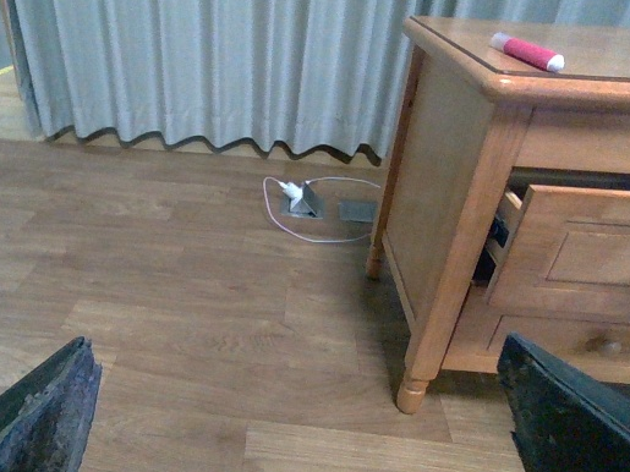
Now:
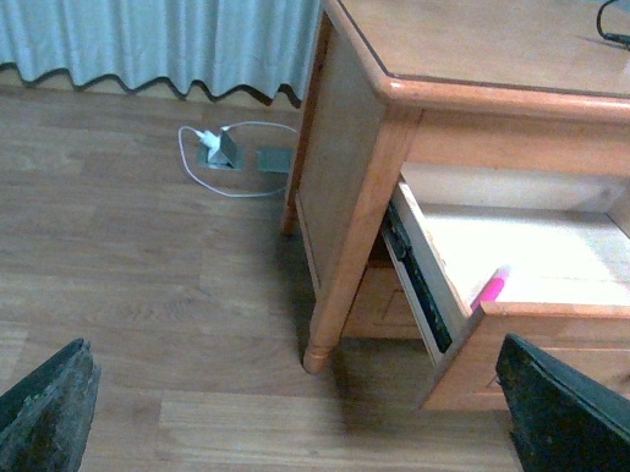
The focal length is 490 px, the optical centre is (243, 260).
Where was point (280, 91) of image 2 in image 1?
[359, 150]
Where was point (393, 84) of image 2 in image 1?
[502, 81]
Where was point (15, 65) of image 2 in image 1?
[115, 129]
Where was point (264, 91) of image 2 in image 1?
[344, 149]
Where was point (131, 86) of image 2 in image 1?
[217, 145]
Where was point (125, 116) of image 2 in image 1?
[211, 171]
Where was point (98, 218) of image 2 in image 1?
[185, 257]
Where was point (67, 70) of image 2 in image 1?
[160, 133]
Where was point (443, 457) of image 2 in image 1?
out of view
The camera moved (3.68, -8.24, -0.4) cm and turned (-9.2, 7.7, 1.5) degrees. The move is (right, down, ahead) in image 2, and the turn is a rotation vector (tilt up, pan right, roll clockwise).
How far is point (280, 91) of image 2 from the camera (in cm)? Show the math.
Match in image 1: (359, 150)
Lens distortion: small
Corrected for the turn = (359, 150) rotated by (9.2, -7.7, -1.5) degrees = (291, 65)
Disparity in y = 65 - 91 = -26 px
Pixels from centre = 65 - 260 = -195 px
Depth = (focal length * move down - pixels from centre * move ahead) / disparity = (490 * (-8.24) - (-195) * (-0.4)) / (-26) = (-4037.6 - 78) / (-26) = -4115.6 / (-26) = 158.3 cm
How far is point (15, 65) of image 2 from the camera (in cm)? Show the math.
Match in image 1: (115, 129)
Lens distortion: small
Corrected for the turn = (115, 129) rotated by (9.2, -7.7, -1.5) degrees = (26, 36)
Disparity in y = 36 - 65 = -29 px
Pixels from centre = 36 - 260 = -224 px
Depth = (focal length * move down - pixels from centre * move ahead) / disparity = (490 * (-8.24) - (-224) * (-0.4)) / (-29) = (-4037.6 - 89.6) / (-29) = -4127.2 / (-29) = 142.3 cm
